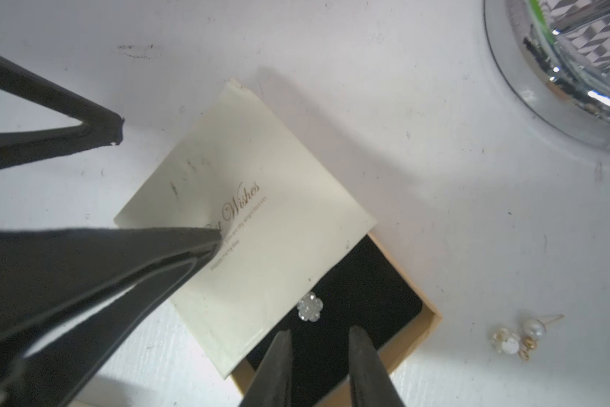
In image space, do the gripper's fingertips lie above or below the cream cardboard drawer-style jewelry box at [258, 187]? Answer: below
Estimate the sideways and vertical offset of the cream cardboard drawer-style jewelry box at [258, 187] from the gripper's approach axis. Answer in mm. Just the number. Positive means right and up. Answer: (-21, 42)
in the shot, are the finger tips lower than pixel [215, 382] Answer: no
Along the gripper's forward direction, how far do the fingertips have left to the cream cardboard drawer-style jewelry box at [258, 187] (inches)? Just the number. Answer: 1.6
